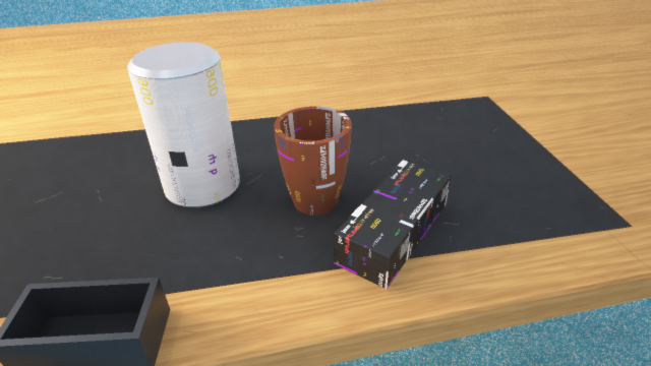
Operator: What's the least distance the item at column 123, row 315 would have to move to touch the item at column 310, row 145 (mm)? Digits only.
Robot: 119
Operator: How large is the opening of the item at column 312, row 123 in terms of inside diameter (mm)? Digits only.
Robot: 50
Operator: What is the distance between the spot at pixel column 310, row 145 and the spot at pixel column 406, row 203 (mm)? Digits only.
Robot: 82
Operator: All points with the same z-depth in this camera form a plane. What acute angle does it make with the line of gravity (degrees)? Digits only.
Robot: 36
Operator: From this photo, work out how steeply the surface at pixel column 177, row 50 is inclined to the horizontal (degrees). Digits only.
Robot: 0
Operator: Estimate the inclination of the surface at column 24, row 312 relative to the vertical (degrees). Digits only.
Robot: 0
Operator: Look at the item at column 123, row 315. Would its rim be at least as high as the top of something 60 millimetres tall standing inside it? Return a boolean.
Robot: false
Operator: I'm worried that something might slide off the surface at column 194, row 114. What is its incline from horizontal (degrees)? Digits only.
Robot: 90
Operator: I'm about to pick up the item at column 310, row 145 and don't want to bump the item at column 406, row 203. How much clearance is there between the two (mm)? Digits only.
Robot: 27
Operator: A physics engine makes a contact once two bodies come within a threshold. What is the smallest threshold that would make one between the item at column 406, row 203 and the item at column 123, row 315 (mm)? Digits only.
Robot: 114
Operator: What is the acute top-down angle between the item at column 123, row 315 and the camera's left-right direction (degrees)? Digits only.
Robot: 3
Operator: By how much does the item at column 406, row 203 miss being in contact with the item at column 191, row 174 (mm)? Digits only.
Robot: 117
